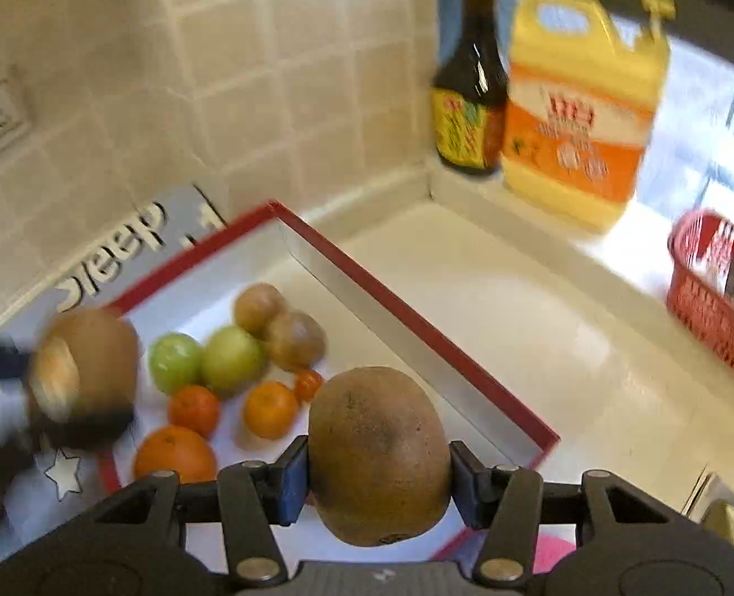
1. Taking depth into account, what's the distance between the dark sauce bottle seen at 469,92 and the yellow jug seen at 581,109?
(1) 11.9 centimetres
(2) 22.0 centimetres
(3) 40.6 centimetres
(1) 11.9 centimetres
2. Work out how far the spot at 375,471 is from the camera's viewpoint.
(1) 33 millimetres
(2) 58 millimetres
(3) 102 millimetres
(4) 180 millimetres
(3) 102 millimetres
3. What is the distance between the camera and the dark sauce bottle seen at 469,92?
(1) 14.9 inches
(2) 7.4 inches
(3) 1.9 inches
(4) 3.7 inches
(1) 14.9 inches
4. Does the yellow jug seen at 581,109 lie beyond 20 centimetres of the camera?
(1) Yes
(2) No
(1) Yes
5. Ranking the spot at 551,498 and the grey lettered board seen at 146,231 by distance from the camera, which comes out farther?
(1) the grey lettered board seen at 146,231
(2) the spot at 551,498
(1) the grey lettered board seen at 146,231
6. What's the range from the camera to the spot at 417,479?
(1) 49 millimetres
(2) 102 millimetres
(2) 102 millimetres
